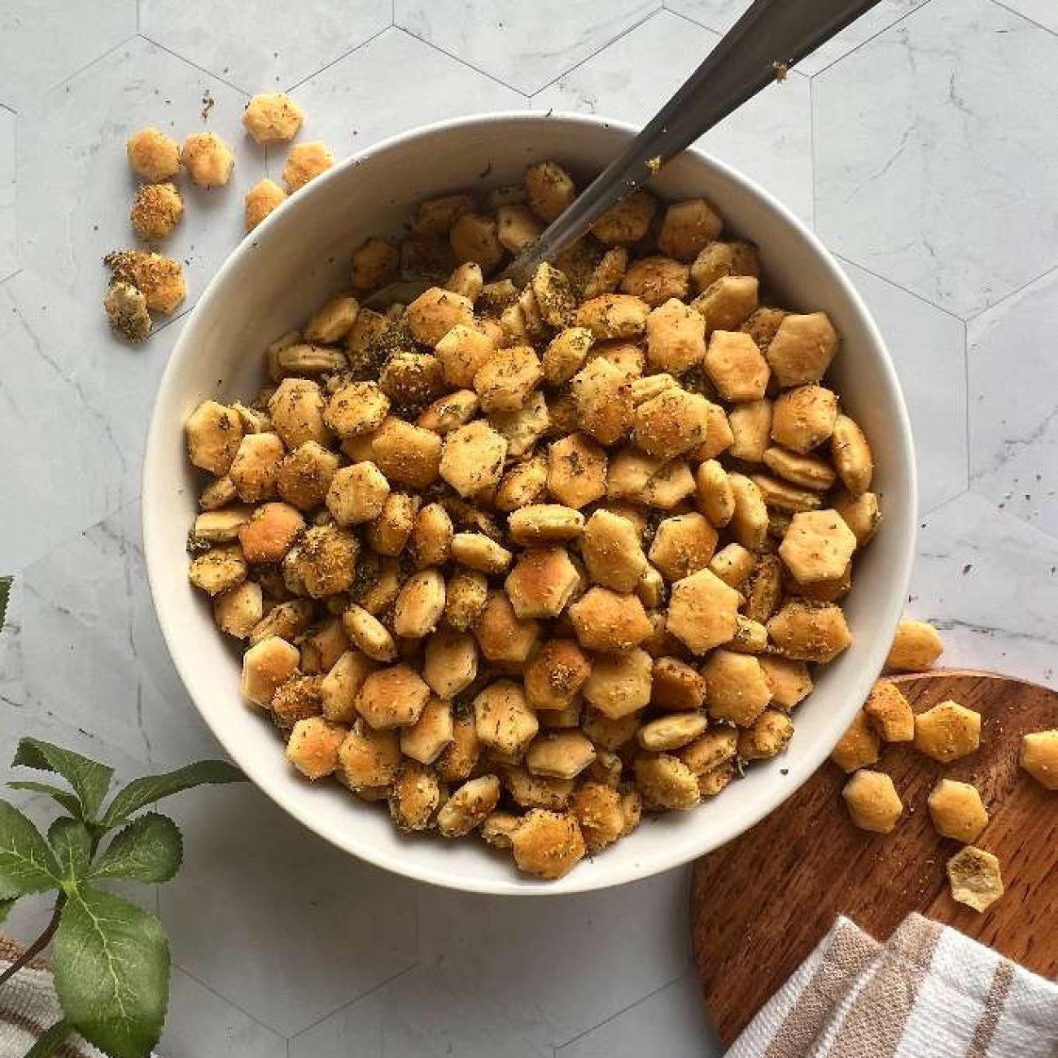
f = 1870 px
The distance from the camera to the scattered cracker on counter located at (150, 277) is 49.3 centimetres.
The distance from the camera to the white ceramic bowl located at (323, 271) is 47.1 centimetres.
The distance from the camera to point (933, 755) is 49.2 centimetres.
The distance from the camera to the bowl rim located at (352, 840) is 44.7 centimetres.
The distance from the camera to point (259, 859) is 50.6 centimetres.
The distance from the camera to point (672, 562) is 43.4 centimetres.
